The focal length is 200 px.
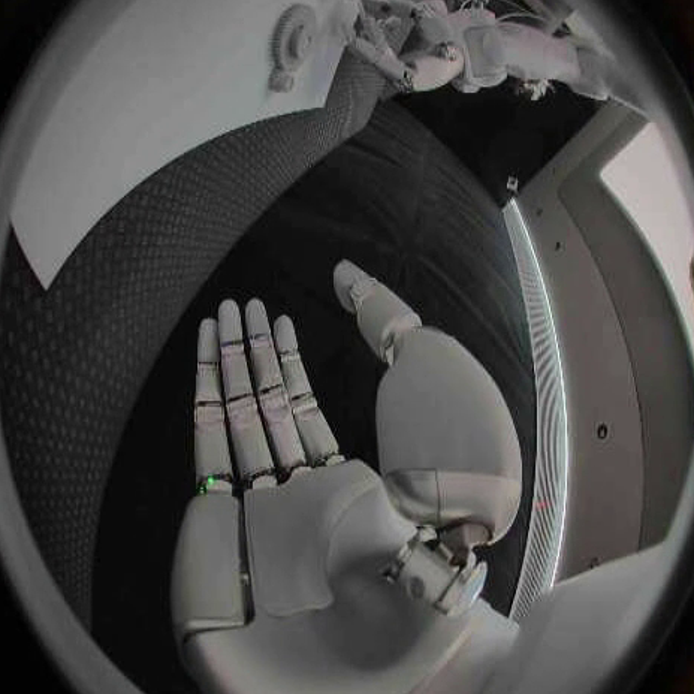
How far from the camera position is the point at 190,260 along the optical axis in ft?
0.565

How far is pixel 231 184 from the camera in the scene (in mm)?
172

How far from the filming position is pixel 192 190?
0.124 meters

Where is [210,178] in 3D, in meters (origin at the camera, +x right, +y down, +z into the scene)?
(-0.128, -0.126, 0.137)

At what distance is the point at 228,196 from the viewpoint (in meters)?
0.178

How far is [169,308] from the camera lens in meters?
0.168

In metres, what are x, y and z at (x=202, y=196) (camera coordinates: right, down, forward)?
(-0.137, -0.114, 0.141)

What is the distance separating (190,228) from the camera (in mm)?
148

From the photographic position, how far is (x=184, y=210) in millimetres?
128

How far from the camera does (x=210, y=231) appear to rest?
0.181 metres

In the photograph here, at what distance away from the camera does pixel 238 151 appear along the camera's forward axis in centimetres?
15.0
